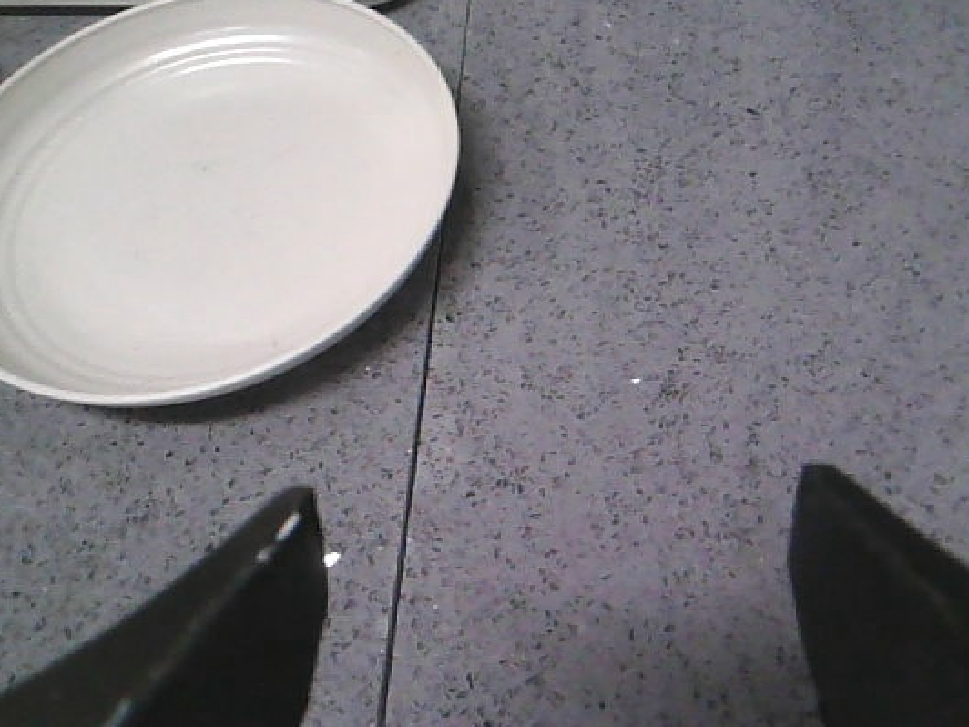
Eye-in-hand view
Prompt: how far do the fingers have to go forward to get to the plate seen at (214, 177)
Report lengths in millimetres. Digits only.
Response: 260

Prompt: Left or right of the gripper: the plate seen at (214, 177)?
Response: left

